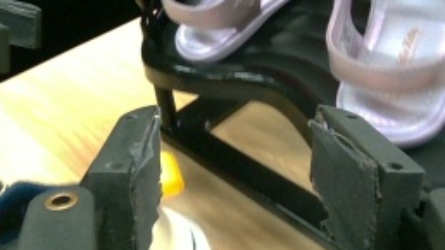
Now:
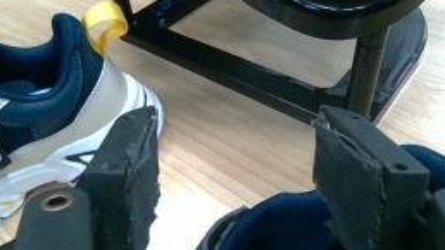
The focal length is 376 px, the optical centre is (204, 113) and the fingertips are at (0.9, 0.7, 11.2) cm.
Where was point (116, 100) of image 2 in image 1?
out of view
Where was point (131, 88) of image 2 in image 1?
[179, 238]
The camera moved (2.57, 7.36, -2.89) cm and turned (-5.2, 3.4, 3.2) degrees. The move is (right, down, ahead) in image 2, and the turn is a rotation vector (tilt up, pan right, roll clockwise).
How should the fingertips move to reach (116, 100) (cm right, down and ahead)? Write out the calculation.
Same point in image 1: out of view, so can't triangulate
Estimated depth ≈ 24.8 cm
Right of the camera = (x − centre x) × depth / focal length = (116 − 204) × 24.8 / 376 = -5.8 cm
Down from the camera = (y − centre y) × depth / focal length = (100 − 113) × 24.8 / 376 = -0.9 cm
From the fingertips = (right, down, depth) − fingertips = (-5.8, -0.9, 24.8) − (0.9, 0.7, 11.2) = (-6.7, -1.6, 13.6) cm
Would closing now pinch that exact spot? no
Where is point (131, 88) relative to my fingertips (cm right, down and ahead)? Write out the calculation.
Same point in image 1: (179, 238)
Lens distortion: small
Without the rotation = (179, 238) rotated by (5.2, -3.4, -3.2) degrees = (163, 203)
Parallax in y = 203 − 88 = 115 px
Pixels from centre = 203 − 113 = 90 px
Depth = (focal length × move down − pixels from centre × move ahead) / parallax = (376 × 7.36 − 90 × (-2.89)) / 115 = (2767.36 − (-260.1)) / 115 = 3027.46 / 115 = 26.3 cm
Right of the camera = (x − centre x) × depth / focal length = (131 − 204) × 26.3 / 376 = -5.1 cm
Down from the camera = (y − centre y) × depth / focal length = (88 − 113) × 26.3 / 376 = -1.7 cm
From the fingertips = (right, down, depth) − fingertips = (-5.1, -1.7, 26.3) − (0.9, 0.7, 11.2) = (-6.0, -2.4, 15.1) cm
Would closing now pinch that exact spot? no
